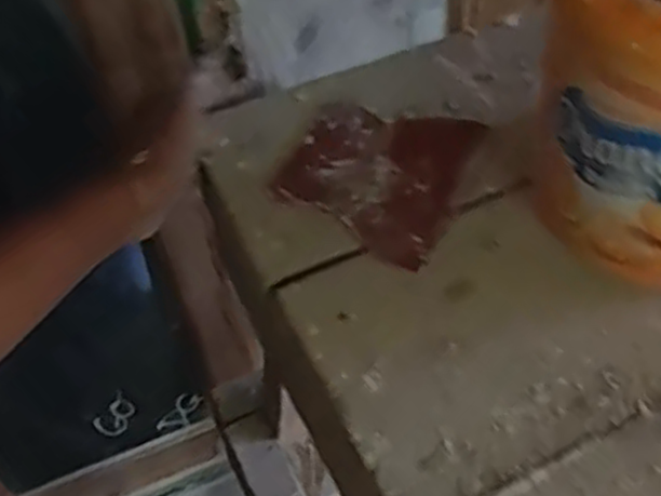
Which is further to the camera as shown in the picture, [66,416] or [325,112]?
[66,416]

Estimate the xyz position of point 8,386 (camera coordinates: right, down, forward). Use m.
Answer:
(-0.326, 0.140, 0.844)

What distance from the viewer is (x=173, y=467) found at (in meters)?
1.045

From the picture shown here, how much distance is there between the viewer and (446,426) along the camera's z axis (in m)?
0.369

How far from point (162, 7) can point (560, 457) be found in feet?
1.510

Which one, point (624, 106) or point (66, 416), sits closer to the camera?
point (624, 106)

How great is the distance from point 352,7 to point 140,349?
43.4cm

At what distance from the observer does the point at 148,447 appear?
1002mm

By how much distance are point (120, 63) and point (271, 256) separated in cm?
27.9

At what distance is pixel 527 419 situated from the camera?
36.5cm

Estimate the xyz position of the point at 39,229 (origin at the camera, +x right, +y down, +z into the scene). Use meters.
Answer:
(-0.149, -0.009, 0.427)

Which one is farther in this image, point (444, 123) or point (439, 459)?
point (444, 123)

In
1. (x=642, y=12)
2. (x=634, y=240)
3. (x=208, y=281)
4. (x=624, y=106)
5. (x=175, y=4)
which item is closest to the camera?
(x=642, y=12)

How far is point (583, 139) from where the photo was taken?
368mm

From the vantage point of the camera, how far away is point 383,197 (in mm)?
461

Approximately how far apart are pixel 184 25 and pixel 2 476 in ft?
1.881

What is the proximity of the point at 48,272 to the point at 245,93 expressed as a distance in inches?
7.21

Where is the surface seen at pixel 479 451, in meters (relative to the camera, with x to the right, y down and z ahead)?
(0.067, 0.092, 0.360)

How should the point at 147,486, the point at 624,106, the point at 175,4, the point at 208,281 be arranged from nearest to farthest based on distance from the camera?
the point at 624,106
the point at 175,4
the point at 208,281
the point at 147,486

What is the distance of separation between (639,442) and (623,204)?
11.1 cm

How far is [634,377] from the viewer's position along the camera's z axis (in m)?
0.370

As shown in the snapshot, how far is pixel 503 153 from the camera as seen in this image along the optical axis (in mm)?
474

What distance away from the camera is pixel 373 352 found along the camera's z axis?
15.63 inches
